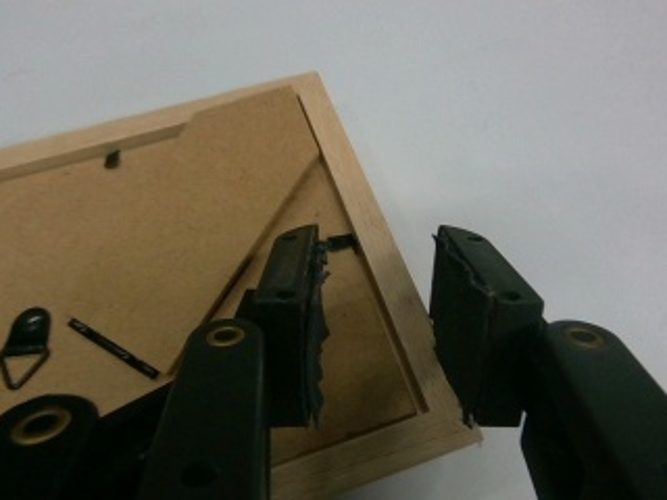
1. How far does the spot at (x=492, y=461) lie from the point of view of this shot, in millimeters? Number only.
118
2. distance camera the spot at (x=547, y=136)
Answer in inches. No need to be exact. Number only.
7
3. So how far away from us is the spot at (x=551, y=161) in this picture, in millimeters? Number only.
163
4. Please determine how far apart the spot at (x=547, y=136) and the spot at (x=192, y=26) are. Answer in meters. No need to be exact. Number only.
0.16
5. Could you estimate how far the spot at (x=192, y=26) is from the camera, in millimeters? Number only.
201
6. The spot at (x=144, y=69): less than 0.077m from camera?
No.
